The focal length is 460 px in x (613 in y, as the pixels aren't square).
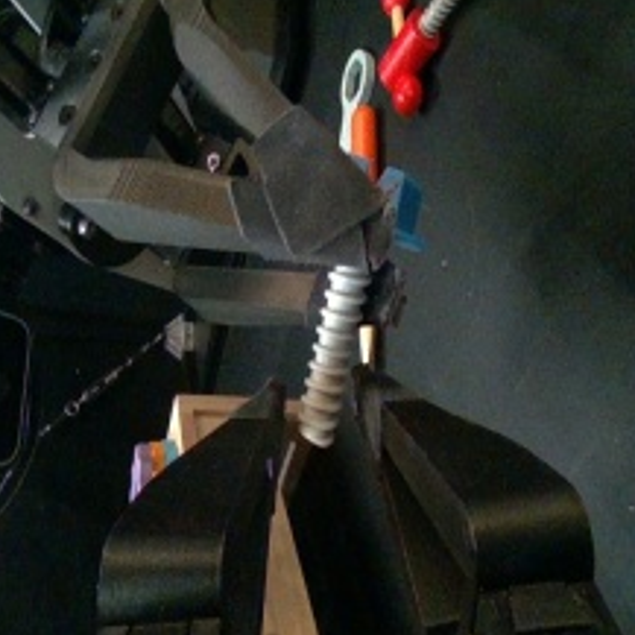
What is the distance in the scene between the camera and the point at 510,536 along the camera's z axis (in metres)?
0.071

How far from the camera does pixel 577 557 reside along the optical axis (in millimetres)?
71

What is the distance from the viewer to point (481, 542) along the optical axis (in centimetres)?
7.1

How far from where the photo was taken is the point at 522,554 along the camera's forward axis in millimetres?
71

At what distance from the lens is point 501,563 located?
7.1 centimetres

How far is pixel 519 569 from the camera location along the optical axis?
0.071m

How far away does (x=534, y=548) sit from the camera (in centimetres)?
7.1

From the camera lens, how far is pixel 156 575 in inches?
2.69
